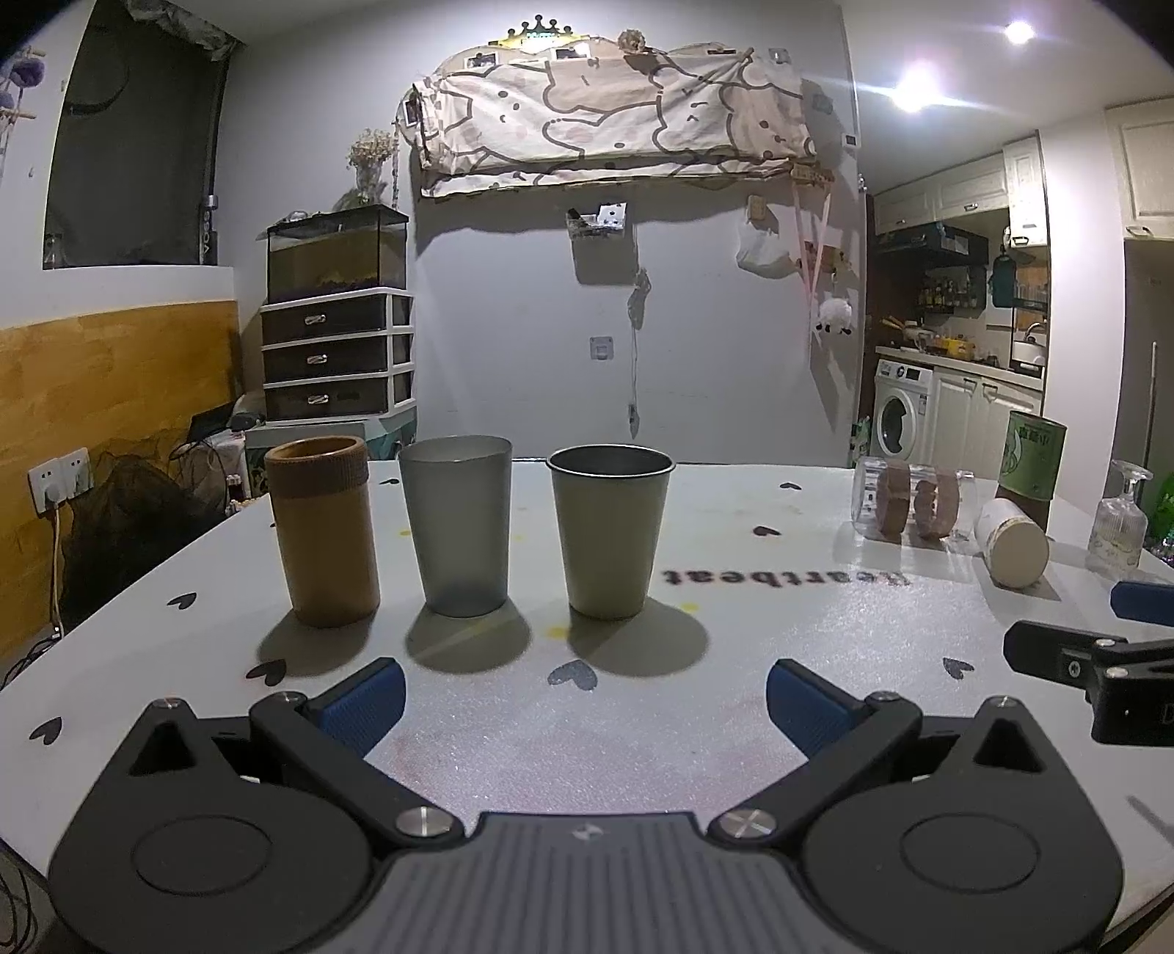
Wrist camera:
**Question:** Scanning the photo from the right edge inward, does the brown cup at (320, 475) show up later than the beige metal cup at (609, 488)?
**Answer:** yes

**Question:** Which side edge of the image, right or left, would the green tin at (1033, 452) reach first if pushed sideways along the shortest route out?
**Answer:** right

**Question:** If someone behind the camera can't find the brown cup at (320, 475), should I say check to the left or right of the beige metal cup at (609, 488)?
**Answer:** left

